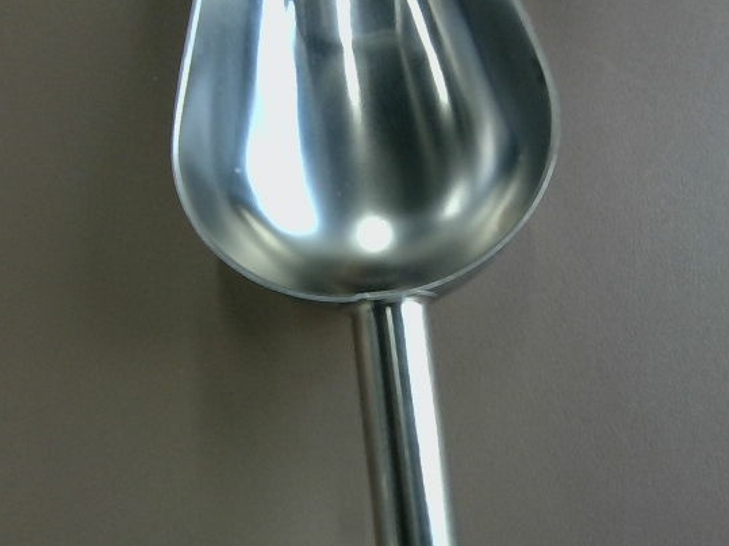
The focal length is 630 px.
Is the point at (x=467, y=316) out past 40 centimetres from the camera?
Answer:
no
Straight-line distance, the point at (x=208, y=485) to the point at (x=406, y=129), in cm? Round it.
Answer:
It comes to 12 centimetres.
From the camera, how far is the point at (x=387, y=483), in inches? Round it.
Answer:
Looks like 6 inches.
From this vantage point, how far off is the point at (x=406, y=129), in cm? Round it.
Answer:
Estimated at 18 centimetres.
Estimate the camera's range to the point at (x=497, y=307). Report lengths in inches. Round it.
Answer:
7 inches or so.
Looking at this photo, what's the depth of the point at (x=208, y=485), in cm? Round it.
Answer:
Approximately 19 centimetres.
